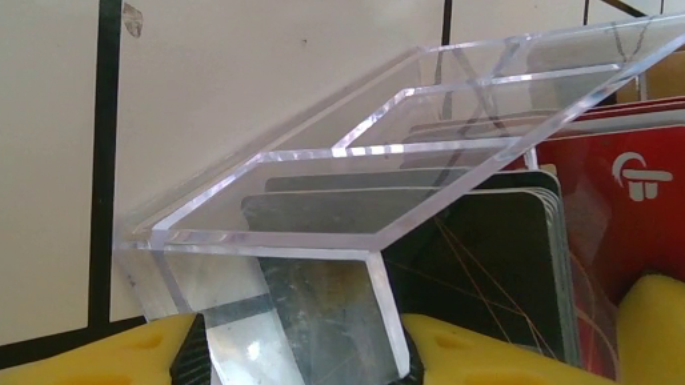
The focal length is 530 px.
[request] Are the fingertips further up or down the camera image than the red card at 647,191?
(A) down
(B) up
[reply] (A)
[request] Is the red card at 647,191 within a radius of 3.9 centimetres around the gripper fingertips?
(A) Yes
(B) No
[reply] (B)
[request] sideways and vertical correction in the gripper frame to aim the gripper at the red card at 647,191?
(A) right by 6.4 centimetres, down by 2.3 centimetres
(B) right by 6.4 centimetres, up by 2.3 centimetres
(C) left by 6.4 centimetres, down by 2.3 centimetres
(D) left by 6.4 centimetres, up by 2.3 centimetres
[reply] (B)
